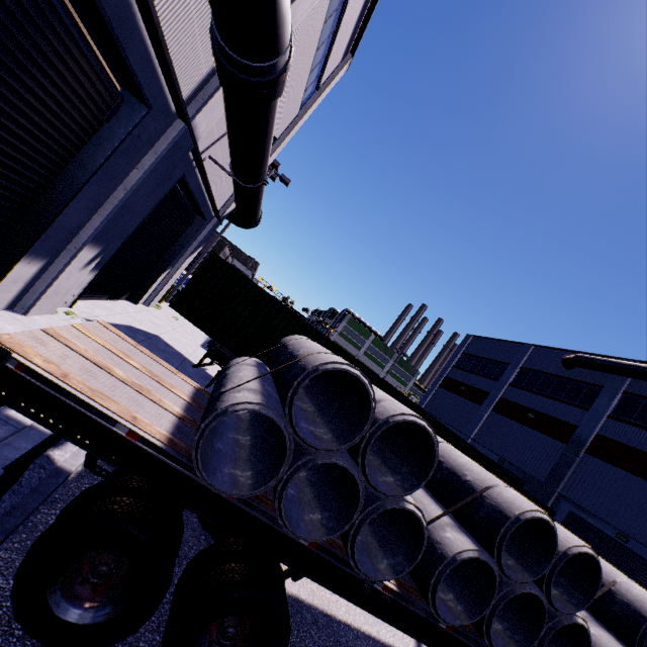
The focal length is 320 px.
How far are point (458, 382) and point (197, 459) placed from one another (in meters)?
34.8

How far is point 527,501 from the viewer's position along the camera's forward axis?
3.81m

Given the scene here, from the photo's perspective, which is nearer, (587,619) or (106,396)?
(106,396)

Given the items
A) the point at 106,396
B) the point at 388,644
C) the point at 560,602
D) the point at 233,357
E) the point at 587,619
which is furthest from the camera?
the point at 233,357

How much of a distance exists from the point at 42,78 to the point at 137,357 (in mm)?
3612

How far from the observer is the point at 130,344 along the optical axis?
4402 millimetres

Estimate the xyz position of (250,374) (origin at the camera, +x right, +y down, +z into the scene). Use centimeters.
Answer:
(-88, 61, 387)

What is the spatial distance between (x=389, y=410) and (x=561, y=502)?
23.7 m

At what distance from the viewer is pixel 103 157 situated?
17.7 ft

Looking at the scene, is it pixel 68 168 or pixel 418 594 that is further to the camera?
pixel 68 168

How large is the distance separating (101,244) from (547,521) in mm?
8803

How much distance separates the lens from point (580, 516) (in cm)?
1850

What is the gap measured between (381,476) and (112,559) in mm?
2522

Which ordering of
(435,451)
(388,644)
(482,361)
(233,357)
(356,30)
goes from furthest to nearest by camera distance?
(482,361), (356,30), (233,357), (388,644), (435,451)

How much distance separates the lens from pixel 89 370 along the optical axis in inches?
121

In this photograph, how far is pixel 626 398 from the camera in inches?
807

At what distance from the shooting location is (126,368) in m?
3.67

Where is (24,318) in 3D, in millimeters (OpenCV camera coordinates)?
(-5620, -86, 6086)

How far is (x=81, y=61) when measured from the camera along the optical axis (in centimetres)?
425

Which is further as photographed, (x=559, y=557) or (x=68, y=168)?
(x=68, y=168)

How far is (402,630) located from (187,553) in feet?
9.35

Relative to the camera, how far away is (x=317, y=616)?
15.5ft

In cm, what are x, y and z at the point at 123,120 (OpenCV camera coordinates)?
(-335, -340, 542)
